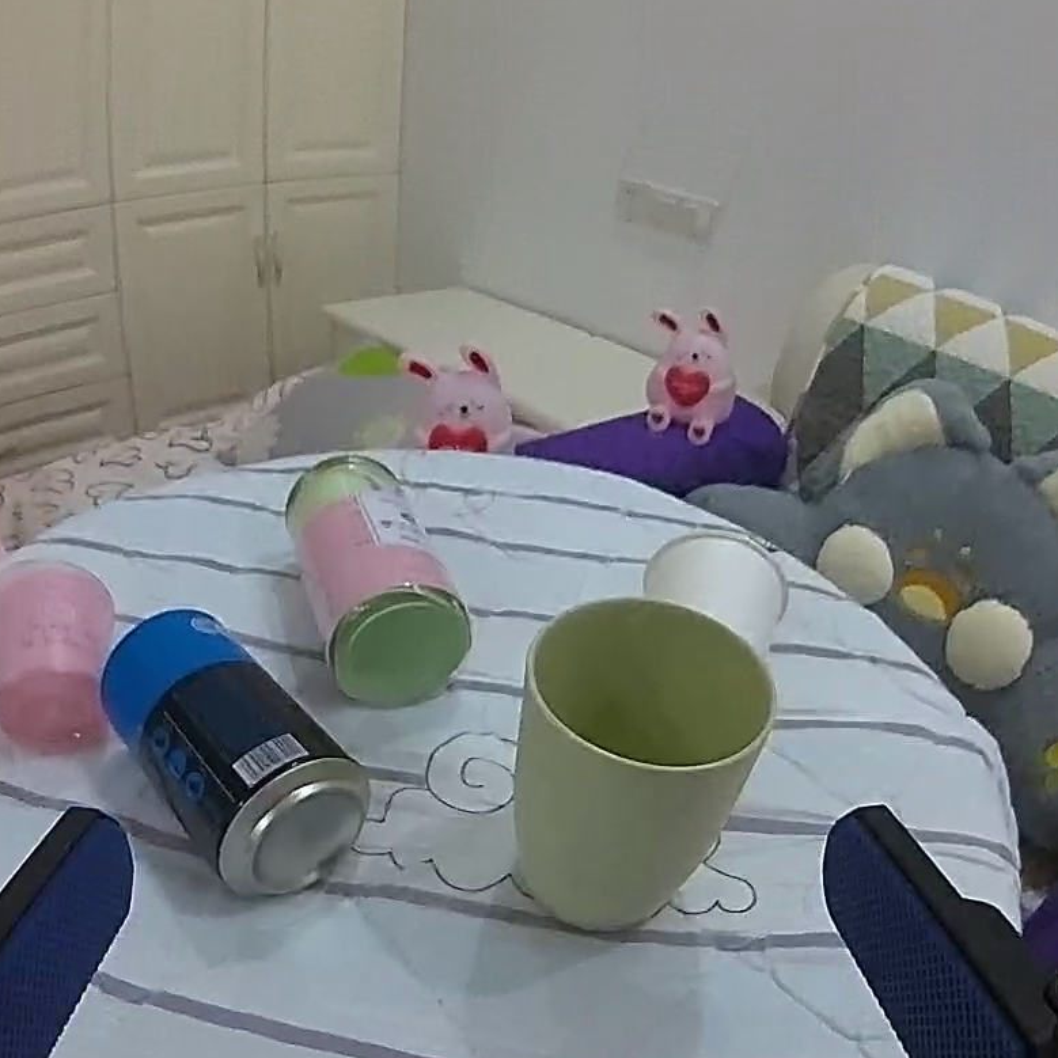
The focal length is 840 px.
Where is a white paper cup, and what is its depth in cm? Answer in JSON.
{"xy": [720, 577], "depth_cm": 36.6}
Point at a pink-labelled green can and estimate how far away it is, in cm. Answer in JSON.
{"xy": [389, 614], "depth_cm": 35.0}
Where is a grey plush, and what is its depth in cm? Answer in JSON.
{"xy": [969, 529], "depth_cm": 77.4}
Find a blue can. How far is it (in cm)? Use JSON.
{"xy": [260, 785], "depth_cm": 25.8}
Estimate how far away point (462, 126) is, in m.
1.83
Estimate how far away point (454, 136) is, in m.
1.86
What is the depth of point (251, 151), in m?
1.83
